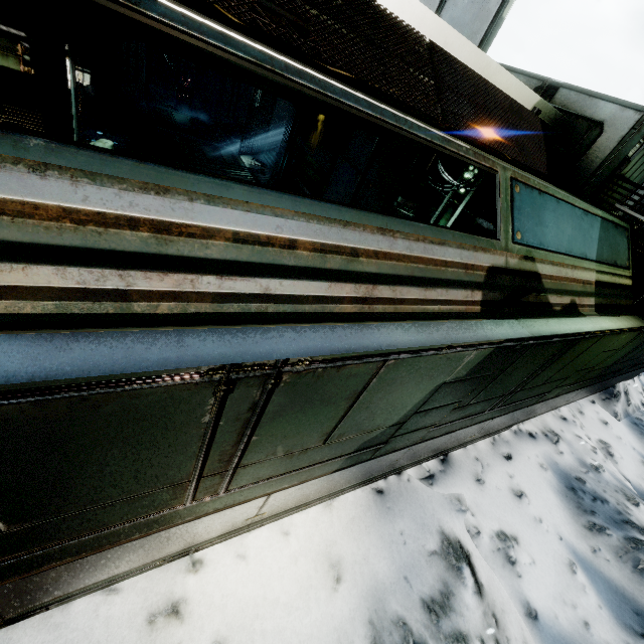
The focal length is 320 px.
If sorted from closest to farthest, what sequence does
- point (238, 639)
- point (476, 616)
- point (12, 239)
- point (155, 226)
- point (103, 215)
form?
1. point (12, 239)
2. point (103, 215)
3. point (155, 226)
4. point (238, 639)
5. point (476, 616)

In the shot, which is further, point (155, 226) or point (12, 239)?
point (155, 226)

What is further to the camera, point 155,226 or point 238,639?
point 238,639

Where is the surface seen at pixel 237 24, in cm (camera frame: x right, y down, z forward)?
(-55, -196, 212)

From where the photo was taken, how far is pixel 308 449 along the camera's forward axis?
2.38 metres

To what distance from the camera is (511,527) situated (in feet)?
15.9

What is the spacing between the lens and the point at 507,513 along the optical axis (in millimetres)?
5004

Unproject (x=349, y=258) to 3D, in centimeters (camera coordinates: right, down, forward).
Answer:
(16, -37, 186)

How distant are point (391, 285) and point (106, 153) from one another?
156 centimetres

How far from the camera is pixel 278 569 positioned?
10.9 feet

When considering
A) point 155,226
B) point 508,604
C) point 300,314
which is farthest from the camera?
point 508,604

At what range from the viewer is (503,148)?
403 centimetres

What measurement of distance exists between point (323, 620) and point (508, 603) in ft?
8.67

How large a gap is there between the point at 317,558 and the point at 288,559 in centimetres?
33

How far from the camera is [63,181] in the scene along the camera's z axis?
1152 millimetres

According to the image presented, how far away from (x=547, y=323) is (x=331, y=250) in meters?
2.48

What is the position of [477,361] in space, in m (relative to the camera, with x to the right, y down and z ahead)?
(1.24, 0.32, 2.56)

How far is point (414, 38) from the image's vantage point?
3309 mm

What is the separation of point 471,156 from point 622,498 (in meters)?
7.21

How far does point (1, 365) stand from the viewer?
0.96 meters

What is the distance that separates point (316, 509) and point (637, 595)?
5.17 meters

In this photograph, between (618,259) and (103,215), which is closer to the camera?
(103,215)

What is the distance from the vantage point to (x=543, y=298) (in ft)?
10.5
